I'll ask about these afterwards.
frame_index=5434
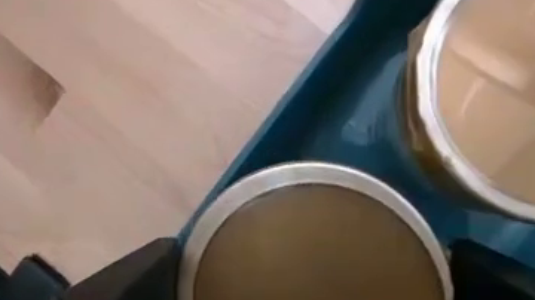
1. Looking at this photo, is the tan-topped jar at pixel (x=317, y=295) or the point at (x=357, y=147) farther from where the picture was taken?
The point at (x=357, y=147).
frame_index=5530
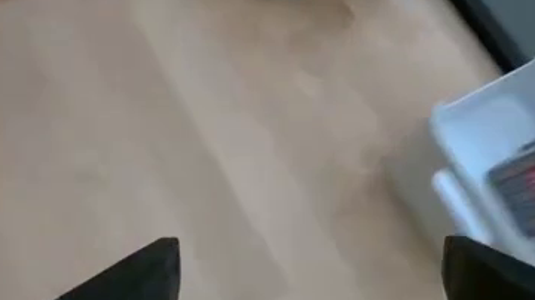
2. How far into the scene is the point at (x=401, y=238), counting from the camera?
370 mm.
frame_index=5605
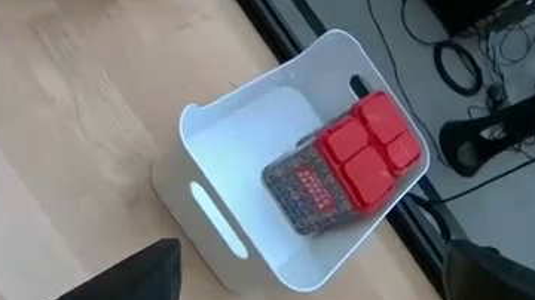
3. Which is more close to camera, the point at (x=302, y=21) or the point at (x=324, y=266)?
The point at (x=324, y=266).
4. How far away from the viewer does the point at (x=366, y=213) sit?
350 mm.
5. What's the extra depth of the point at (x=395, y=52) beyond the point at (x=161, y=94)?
1701 mm.
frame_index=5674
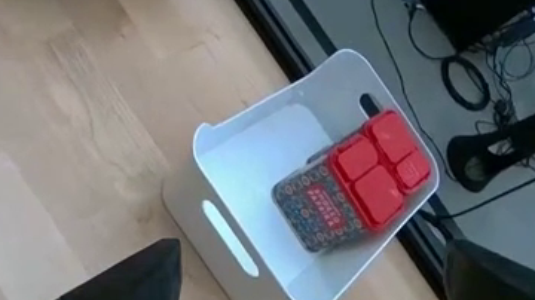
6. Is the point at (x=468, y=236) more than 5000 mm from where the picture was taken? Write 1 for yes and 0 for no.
0
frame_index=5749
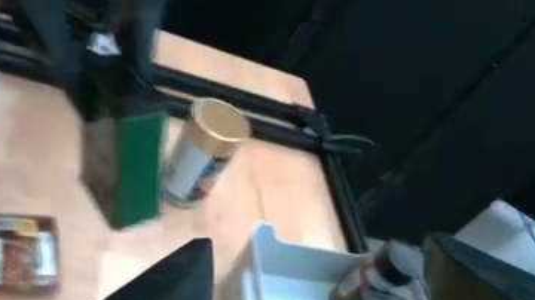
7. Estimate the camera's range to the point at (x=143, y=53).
272 mm.
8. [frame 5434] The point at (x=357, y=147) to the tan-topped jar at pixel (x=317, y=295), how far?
120 mm.
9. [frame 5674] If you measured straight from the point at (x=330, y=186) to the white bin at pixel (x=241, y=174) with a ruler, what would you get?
81 mm.
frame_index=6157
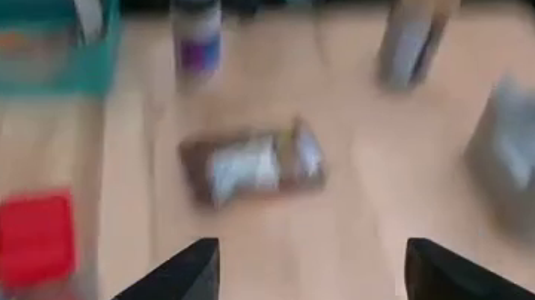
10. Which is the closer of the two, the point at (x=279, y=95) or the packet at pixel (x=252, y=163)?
The packet at pixel (x=252, y=163).
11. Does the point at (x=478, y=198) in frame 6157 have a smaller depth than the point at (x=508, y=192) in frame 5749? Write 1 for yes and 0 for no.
1
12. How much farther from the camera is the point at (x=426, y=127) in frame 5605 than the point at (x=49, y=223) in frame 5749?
1581 mm.
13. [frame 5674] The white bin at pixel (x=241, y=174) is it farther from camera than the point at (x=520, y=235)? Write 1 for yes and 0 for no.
0
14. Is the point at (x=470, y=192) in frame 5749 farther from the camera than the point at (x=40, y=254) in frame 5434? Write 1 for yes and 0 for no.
1
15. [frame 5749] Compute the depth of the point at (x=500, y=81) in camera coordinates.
1505 mm.
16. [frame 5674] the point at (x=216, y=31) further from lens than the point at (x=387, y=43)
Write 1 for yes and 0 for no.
0
